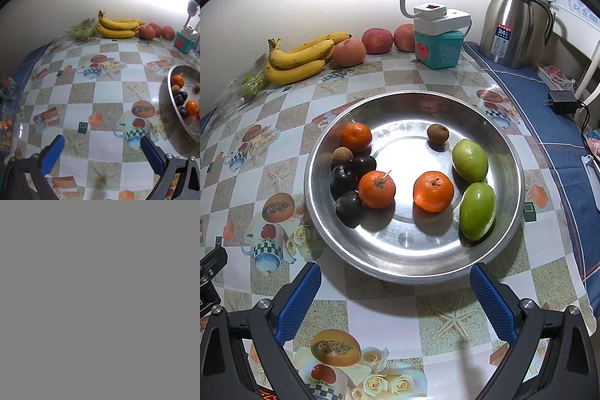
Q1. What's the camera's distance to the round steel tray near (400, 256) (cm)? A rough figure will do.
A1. 17 cm

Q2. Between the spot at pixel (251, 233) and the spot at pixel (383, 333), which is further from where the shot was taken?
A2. The spot at pixel (251, 233)

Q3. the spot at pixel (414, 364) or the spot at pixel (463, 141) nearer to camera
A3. The spot at pixel (414, 364)

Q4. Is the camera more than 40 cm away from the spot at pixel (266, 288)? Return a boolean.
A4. False

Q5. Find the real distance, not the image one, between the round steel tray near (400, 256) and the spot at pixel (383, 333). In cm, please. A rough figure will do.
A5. 8 cm

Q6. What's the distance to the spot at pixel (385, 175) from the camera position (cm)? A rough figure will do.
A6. 17 cm

